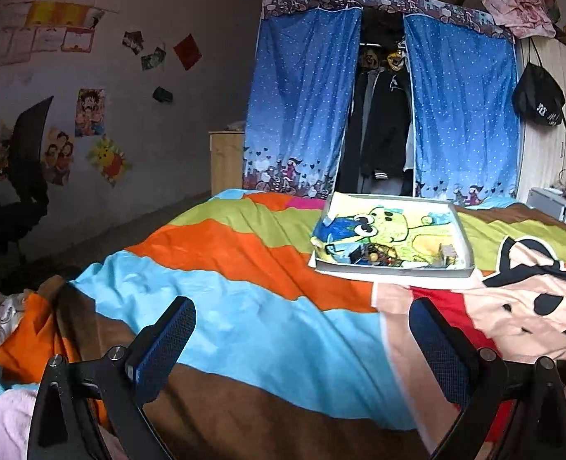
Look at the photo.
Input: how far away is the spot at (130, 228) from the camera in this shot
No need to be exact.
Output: 181 centimetres.
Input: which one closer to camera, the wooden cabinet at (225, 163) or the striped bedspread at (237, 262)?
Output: The striped bedspread.
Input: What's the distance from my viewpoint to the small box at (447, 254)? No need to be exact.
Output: 42 centimetres.
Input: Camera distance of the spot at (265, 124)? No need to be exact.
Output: 140 centimetres.
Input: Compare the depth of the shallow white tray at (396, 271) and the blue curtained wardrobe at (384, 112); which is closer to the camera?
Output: The shallow white tray.
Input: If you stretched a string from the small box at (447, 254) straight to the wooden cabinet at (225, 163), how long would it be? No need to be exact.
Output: 162 centimetres.
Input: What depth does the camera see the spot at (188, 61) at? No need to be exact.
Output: 205 centimetres.
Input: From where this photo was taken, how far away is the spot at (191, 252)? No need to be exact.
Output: 52 centimetres.
